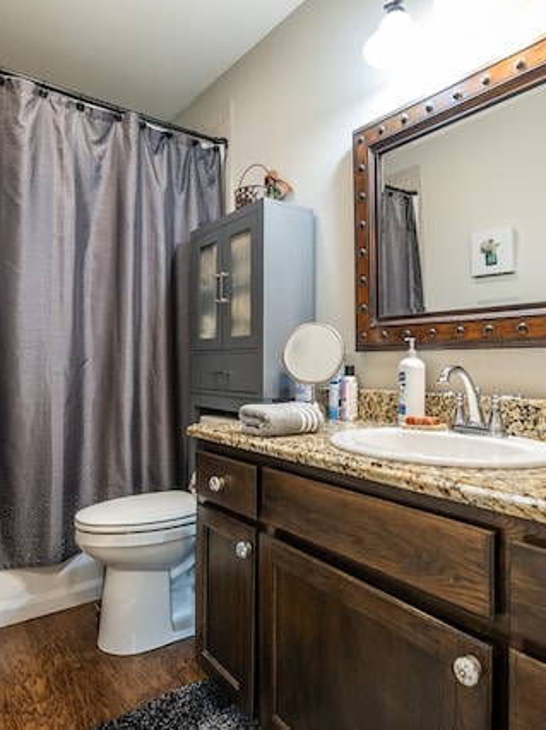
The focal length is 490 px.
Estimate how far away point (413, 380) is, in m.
1.389
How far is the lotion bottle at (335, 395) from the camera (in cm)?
164.4
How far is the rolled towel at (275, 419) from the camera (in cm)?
132.1
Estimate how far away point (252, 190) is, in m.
2.020
